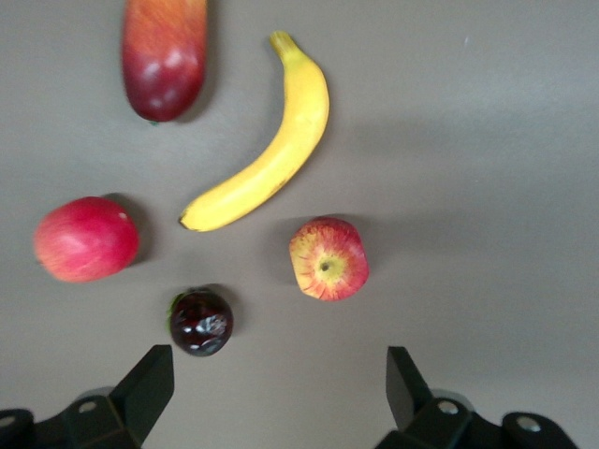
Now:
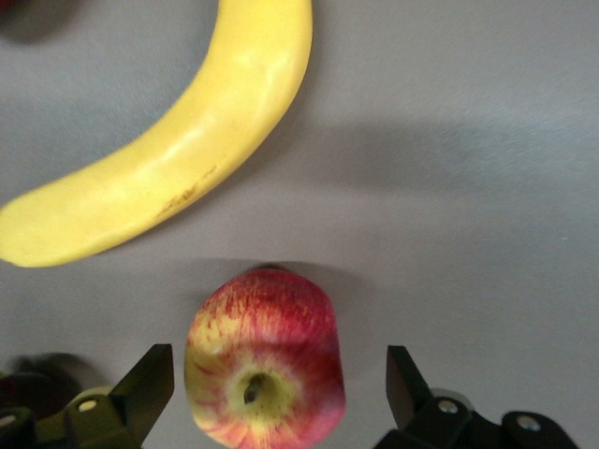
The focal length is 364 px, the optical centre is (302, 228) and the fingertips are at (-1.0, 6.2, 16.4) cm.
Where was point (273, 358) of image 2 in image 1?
[332, 249]
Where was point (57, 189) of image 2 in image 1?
[220, 189]
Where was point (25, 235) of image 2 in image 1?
[206, 213]
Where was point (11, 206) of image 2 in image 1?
[197, 200]
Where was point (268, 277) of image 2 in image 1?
[322, 219]
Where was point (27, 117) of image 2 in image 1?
[188, 158]
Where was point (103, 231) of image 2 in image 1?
[243, 206]
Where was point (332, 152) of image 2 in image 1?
[346, 149]
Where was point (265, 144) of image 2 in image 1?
[311, 152]
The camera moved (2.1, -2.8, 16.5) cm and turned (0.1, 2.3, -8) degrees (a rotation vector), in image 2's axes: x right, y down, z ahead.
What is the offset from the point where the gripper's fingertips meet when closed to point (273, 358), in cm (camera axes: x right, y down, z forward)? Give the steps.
In image 1: (332, 249)
Lens distortion: small
With the camera's turn undone = (332, 249) rotated by (-0.1, -2.3, 8) degrees = (314, 253)
Disparity in y = 253 - 358 = -105 px
Pixels from centre = 253 - 228 = 25 px
Depth = (focal length · move down - pixels from centre · move ahead) / disparity = (364 · (-2.8) - 25 · 16.5) / (-105) = (-1019.2 - 412.5) / (-105) = -1431.7 / (-105) = 13.6 cm
Right of the camera = (x - centre x) · depth / focal length = (273 - 302) · 13.6 / 364 = -1.1 cm
Down from the camera = (y - centre y) · depth / focal length = (358 - 228) · 13.6 / 364 = 4.9 cm
From the fingertips = (right, down, depth) - fingertips = (-1.1, 4.9, 13.6) - (-1.0, 6.2, 16.4) = (-0.1, -1.3, -2.8) cm
Would closing now pinch that exact spot? maybe
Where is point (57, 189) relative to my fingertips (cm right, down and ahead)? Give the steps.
In image 1: (220, 189)
Lens distortion: small
With the camera's turn undone = (220, 189) rotated by (-0.1, -2.3, 8) degrees = (211, 177)
Disparity in x = 211 - 57 = 154 px
Pixels from centre = 211 - 302 = -91 px
Depth = (focal length · move right - pixels from centre · move ahead) / disparity = (364 · 2.1 - (-91) · 16.5) / 154 = (764.4 - (-1501.5)) / 154 = 2265.9 / 154 = 14.7 cm
Right of the camera = (x - centre x) · depth / focal length = (57 - 302) · 14.7 / 364 = -9.9 cm
Down from the camera = (y - centre y) · depth / focal length = (189 - 228) · 14.7 / 364 = -1.6 cm
From the fingertips = (right, down, depth) - fingertips = (-9.9, -1.6, 14.7) - (-1.0, 6.2, 16.4) = (-8.9, -7.8, -1.7) cm
Would closing now pinch that exact spot? no
